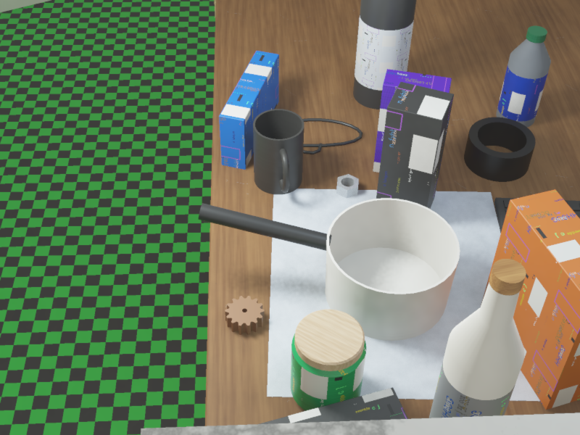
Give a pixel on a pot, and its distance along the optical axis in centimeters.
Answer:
(375, 259), 116.3 centimeters

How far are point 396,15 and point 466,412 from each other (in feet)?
2.237

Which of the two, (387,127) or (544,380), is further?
(387,127)

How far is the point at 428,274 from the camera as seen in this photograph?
1145mm

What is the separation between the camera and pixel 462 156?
4.381 feet

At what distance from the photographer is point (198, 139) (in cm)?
276.5

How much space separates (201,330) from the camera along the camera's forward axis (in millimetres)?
2191

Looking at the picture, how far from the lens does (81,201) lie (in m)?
2.541

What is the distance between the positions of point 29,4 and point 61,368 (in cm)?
183.8

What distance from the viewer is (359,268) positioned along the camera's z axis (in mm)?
1150

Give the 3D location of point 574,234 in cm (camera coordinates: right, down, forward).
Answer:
(32.0, 1.9, 93.0)

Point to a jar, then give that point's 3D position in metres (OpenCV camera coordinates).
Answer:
(327, 359), at (0.041, 0.156, 0.915)

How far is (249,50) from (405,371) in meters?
0.752

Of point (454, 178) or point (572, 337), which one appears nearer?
point (572, 337)

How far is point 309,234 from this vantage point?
1064 millimetres

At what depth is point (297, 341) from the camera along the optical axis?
3.056 feet

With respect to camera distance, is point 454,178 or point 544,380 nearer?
point 544,380

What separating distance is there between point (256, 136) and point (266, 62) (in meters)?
0.192

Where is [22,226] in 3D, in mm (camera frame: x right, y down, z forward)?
(-793, 27, 2458)
